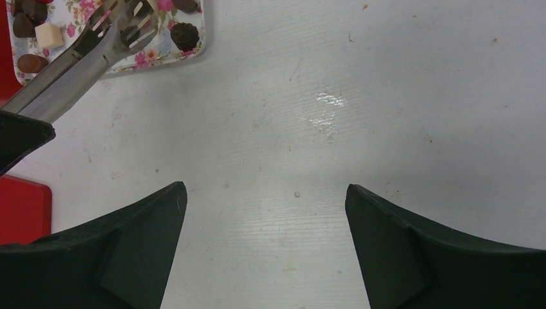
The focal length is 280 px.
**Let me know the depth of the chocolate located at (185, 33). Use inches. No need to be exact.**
around 11 inches

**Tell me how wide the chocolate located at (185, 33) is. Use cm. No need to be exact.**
around 3 centimetres

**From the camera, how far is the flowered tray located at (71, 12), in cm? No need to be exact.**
around 35 centimetres

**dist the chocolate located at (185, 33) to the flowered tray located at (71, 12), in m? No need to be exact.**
around 0.18 metres

